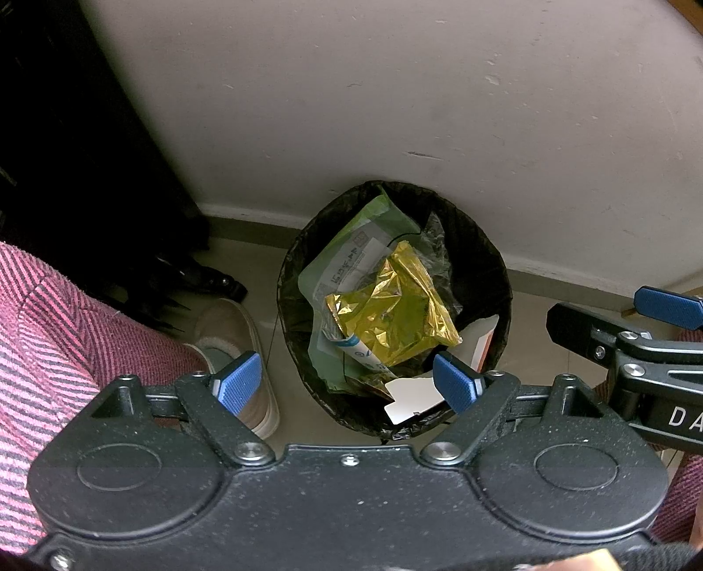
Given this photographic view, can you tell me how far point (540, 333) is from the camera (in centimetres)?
55.5

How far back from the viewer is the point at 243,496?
0.04 meters

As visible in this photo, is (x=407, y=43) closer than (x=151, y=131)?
Yes

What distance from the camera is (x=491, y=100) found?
25.5 centimetres

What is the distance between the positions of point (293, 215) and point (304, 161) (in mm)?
139

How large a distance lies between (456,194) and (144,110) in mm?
421

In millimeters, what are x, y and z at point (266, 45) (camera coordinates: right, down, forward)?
(-75, -211, 237)

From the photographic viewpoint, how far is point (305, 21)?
21.1 centimetres

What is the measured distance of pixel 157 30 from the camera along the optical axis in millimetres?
209

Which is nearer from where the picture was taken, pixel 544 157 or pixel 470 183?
pixel 544 157

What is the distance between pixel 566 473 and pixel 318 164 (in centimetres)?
40.3

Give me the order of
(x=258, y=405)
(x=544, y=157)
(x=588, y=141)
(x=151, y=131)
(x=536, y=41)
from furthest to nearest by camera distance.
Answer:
(x=258, y=405) > (x=151, y=131) > (x=544, y=157) > (x=588, y=141) > (x=536, y=41)

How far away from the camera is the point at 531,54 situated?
7.64 inches

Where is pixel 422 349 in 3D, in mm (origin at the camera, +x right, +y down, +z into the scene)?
(90, 88, 392)

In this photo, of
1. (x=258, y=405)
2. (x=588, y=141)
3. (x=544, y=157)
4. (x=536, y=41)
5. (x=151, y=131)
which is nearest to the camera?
(x=536, y=41)

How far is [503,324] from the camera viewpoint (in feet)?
1.19

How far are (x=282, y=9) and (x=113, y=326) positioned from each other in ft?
0.91

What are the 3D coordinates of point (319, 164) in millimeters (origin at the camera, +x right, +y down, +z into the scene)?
(-38, -143, 396)

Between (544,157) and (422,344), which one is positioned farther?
(422,344)

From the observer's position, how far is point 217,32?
221 mm

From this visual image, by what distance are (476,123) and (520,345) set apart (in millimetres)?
427

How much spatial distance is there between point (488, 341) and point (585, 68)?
0.32 metres

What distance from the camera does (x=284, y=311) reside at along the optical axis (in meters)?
0.36
